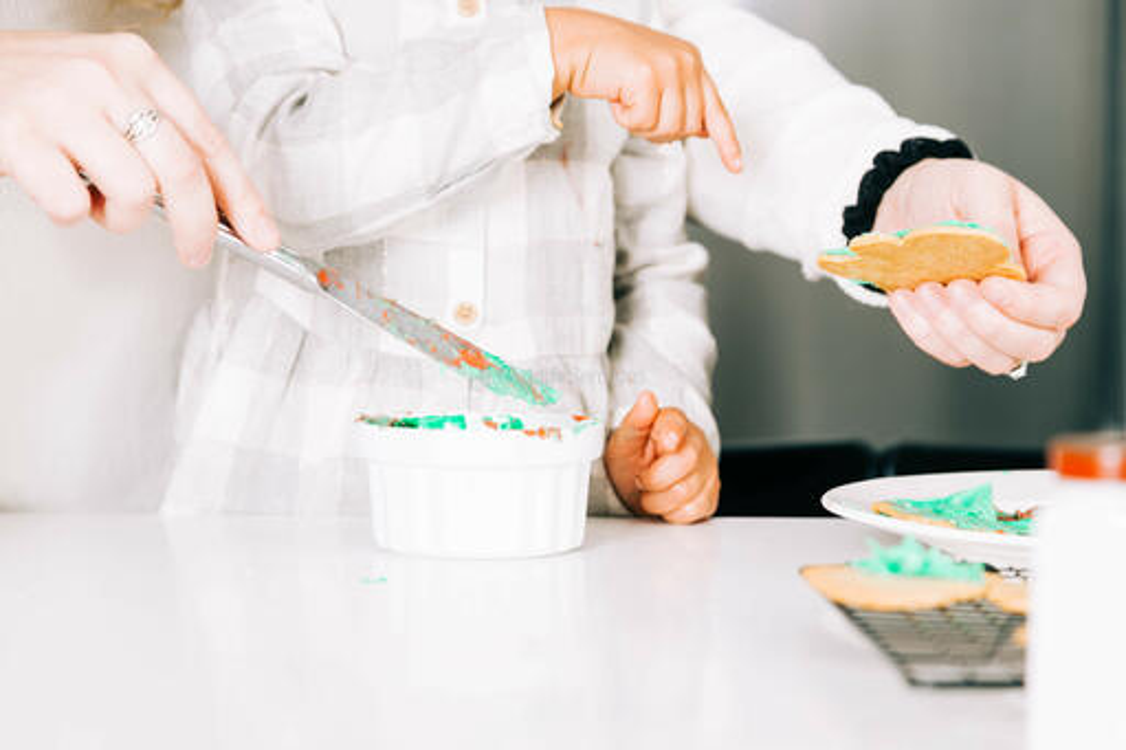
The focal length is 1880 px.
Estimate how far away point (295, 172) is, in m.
0.887
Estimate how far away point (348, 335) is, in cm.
97.1
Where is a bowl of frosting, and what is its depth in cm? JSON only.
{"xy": [480, 482], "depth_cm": 74.4}
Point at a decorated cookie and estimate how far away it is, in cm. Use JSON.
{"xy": [924, 258], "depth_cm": 79.5}
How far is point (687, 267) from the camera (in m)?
1.079
